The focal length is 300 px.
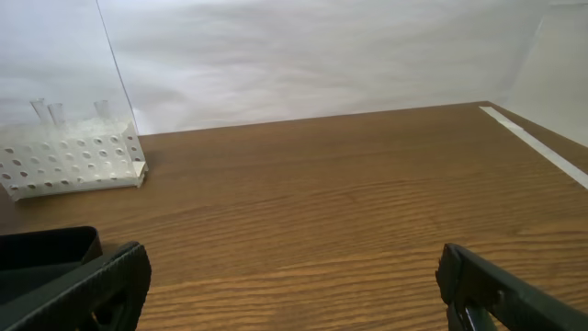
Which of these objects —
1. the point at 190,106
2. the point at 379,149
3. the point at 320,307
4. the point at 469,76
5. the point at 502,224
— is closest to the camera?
the point at 320,307

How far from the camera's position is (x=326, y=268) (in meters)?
0.308

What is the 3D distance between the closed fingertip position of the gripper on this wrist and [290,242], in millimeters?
248

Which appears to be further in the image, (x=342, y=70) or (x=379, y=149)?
(x=342, y=70)

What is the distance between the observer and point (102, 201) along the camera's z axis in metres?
0.423

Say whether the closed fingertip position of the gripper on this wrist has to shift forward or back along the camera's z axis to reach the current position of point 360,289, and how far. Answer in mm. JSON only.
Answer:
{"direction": "forward", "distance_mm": 186}

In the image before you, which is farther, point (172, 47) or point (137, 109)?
point (137, 109)

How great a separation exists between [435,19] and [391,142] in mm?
262

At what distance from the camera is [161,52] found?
0.533 meters

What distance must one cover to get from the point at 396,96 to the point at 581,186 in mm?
344

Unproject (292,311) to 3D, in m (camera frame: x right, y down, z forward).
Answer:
(0.000, 0.128, 0.268)

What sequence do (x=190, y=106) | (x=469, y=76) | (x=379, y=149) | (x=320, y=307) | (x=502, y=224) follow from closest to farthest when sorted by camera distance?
(x=320, y=307) < (x=502, y=224) < (x=379, y=149) < (x=190, y=106) < (x=469, y=76)

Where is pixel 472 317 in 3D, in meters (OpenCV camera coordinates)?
(0.050, 0.042, 0.083)

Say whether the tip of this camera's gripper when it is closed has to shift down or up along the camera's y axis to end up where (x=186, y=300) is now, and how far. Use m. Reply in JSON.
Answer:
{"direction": "down", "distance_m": 0.094}

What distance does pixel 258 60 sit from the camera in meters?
0.566

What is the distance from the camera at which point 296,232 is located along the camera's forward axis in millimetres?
354

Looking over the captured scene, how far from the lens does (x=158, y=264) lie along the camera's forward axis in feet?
1.049

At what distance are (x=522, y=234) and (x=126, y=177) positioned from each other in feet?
1.702

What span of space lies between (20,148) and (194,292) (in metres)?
0.326

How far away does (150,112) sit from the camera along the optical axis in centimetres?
58.3

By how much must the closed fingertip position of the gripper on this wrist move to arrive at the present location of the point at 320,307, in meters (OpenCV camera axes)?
(0.025, 0.095, 0.171)

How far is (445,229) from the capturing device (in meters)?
0.349

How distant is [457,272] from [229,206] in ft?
1.127

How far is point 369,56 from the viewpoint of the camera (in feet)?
1.949

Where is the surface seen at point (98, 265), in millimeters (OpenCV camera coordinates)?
(-53, 26, 81)

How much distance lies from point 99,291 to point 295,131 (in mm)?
531

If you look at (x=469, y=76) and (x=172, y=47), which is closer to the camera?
(x=172, y=47)
